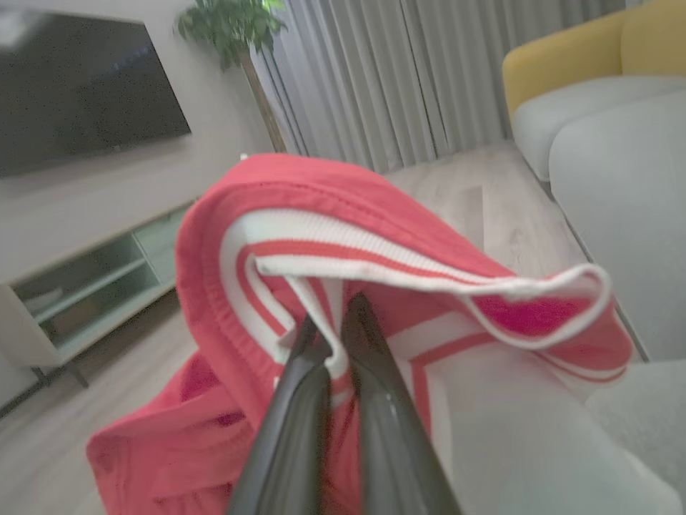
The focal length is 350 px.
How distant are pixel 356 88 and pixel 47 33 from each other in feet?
7.665

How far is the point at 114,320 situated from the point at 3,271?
0.495 metres

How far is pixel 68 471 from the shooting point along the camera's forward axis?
90.0cm

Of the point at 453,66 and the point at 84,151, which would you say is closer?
the point at 84,151

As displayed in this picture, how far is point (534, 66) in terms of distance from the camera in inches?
86.72

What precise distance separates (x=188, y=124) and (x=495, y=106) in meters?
2.468

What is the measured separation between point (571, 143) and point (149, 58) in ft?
7.735

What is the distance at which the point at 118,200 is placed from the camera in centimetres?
193.4

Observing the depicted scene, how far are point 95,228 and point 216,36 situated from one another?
1793mm

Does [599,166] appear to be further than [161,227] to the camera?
No

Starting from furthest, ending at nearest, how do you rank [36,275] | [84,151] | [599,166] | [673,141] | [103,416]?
[84,151] > [36,275] > [103,416] > [599,166] > [673,141]

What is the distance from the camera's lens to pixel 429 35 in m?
2.974

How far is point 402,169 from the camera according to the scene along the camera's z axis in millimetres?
3453

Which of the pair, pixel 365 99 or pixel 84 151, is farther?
pixel 365 99

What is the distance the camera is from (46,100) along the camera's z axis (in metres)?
1.584

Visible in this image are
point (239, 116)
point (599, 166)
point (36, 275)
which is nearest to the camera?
point (599, 166)

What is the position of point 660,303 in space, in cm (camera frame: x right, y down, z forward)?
(42.6, 6.1, 45.6)

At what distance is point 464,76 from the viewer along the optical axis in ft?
9.879

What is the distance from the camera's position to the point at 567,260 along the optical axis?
1058 millimetres

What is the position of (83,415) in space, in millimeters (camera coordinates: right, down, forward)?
(-892, 543, 1142)

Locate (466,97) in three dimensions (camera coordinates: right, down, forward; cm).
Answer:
(106.7, -138.2, 306.9)

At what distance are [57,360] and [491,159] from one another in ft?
8.943

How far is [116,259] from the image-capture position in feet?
5.594
